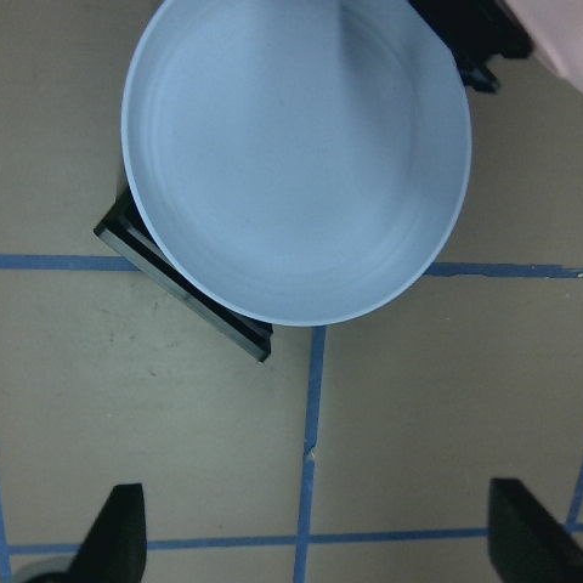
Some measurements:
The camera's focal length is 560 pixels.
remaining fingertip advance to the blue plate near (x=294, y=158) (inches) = 7.3
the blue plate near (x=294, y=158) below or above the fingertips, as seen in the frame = above
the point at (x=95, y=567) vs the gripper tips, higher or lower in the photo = lower
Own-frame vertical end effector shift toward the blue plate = up
